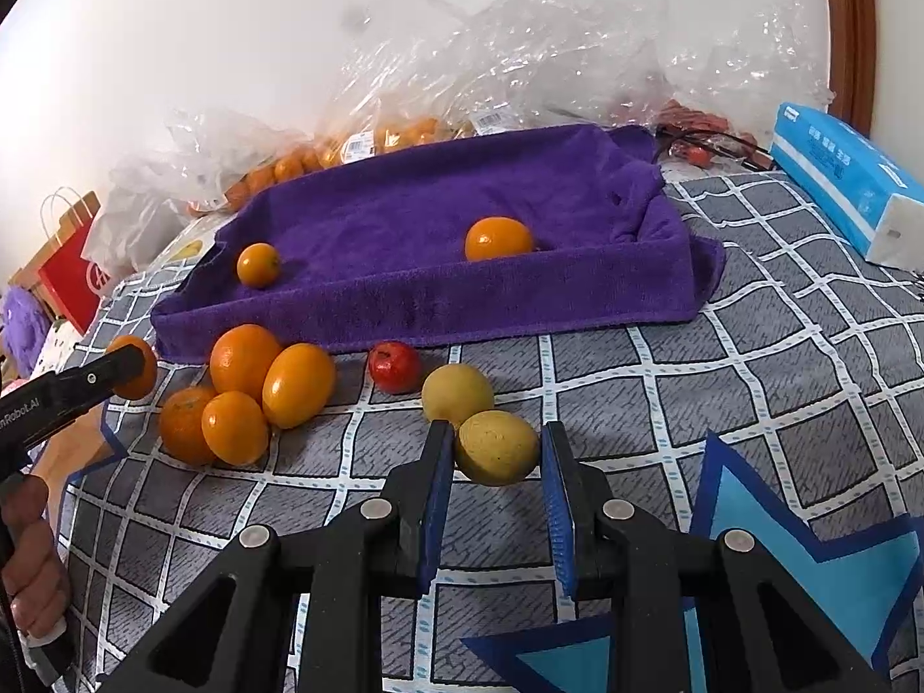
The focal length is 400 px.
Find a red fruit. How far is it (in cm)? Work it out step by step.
Location: (392, 364)
Edges: (367, 367), (421, 367)
Size in the image = 421 − 367 = 54 px
Actual size ≈ 2.4 cm
Distance from the camera = focal length × actual size ÷ size in the image = 400 × 2.4 ÷ 54 = 17.8 cm
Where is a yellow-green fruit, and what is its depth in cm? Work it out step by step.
Location: (498, 447)
Edges: (497, 410), (497, 485)
Size in the image = 485 − 410 = 75 px
Actual size ≈ 2.2 cm
Distance from the camera = focal length × actual size ÷ size in the image = 400 × 2.2 ÷ 75 = 11.7 cm
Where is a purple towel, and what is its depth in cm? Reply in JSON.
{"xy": [367, 237], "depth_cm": 28.3}
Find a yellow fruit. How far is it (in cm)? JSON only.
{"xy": [302, 376], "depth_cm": 16.1}
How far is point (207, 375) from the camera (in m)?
0.202
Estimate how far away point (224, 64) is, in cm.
40.4
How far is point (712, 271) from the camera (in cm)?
19.2
